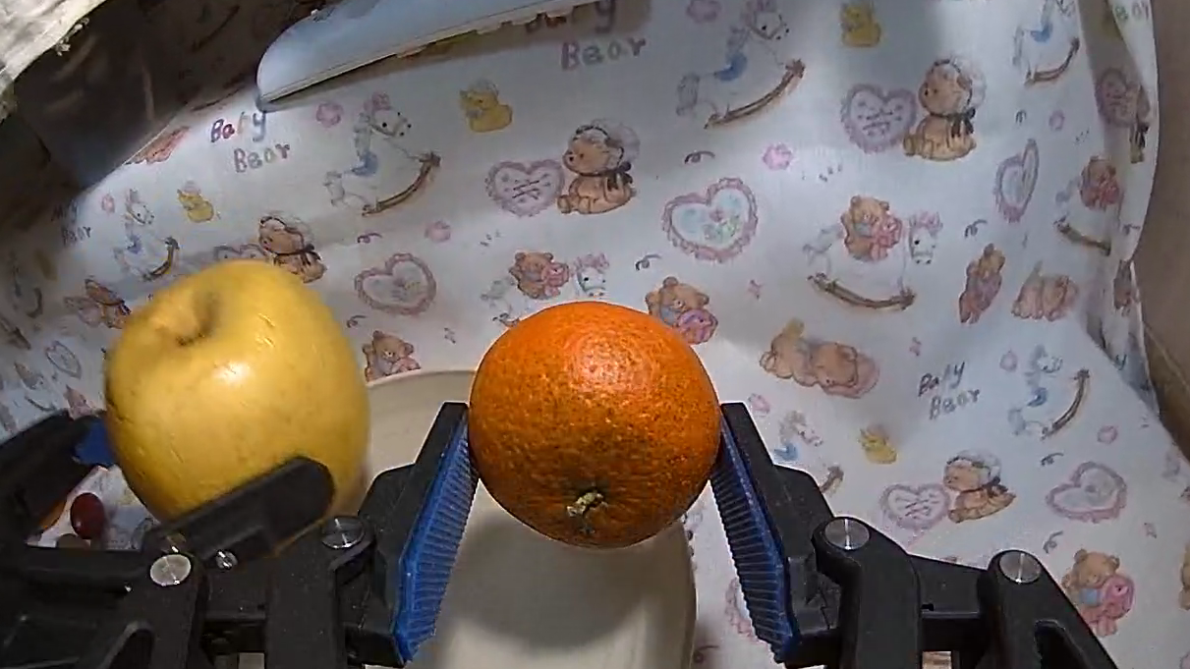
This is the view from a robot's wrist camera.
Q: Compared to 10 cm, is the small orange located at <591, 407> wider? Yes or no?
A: No.
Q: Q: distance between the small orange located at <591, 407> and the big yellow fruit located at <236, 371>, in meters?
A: 0.10 m.
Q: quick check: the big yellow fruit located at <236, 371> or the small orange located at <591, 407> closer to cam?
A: The small orange.
